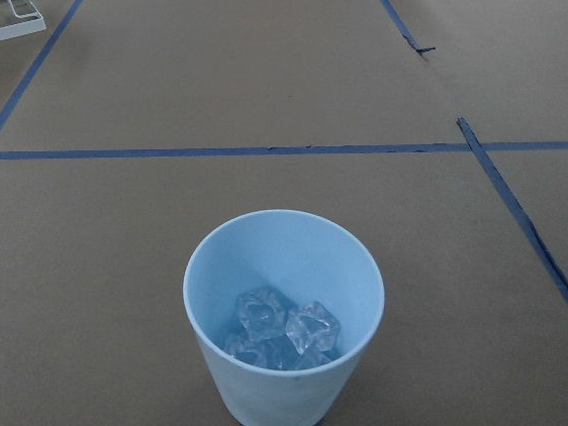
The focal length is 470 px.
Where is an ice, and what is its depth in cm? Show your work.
Pixel: (310, 325)
Opposite edges: (288, 337), (336, 321)
Apparent span = √((336 − 288)² + (337 − 321)²) = 51 px
Physical span ≈ 2.5 cm
Distance = focal length × physical span ÷ apparent span = 470 × 2.5 ÷ 51 = 23.0 cm
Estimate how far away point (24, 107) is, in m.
0.432
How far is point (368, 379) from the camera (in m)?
0.240
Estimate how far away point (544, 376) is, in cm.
24.0
